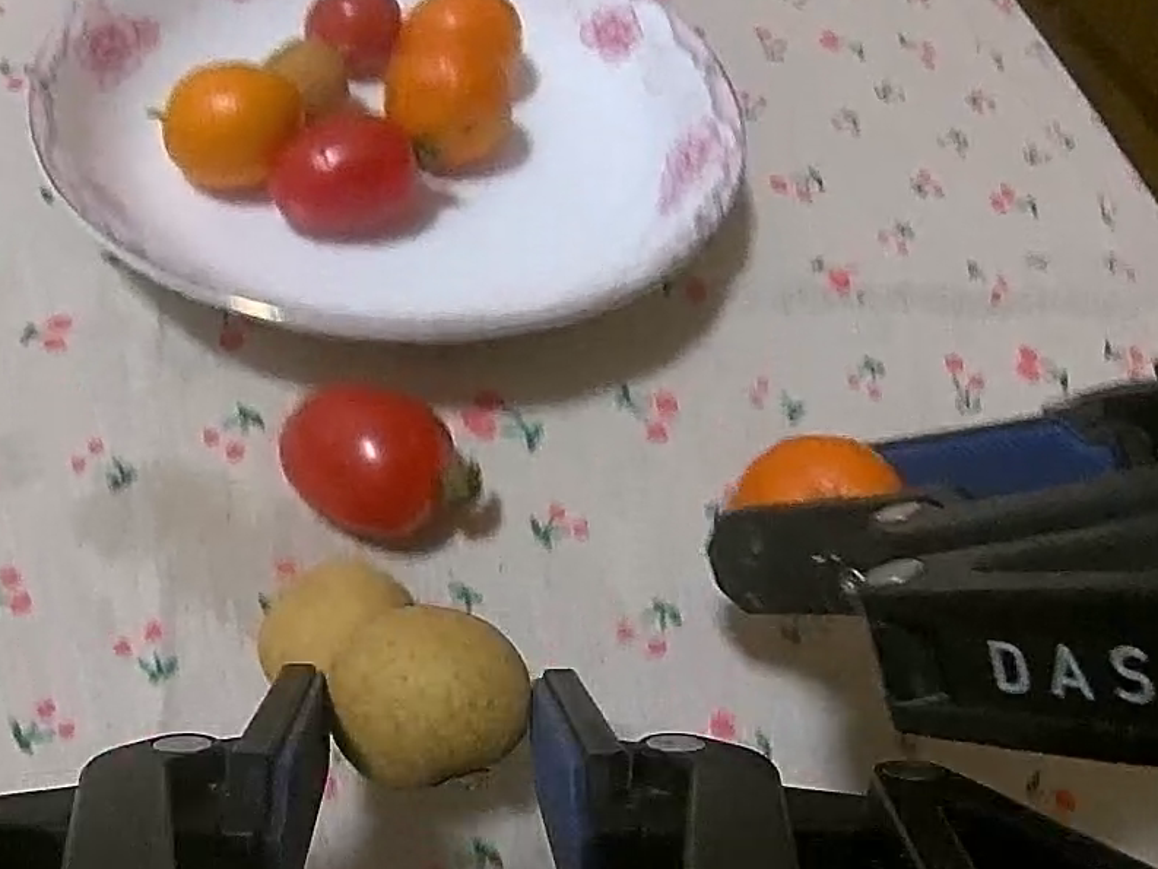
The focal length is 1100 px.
To get the red tomato at (x=371, y=463) centred in the shot as soon as possible, should the camera turn right or left?
Answer: left
A crop window starts centred on the image; to move it farther from the red tomato at (x=371, y=463), should it slide right or left?
Answer: right
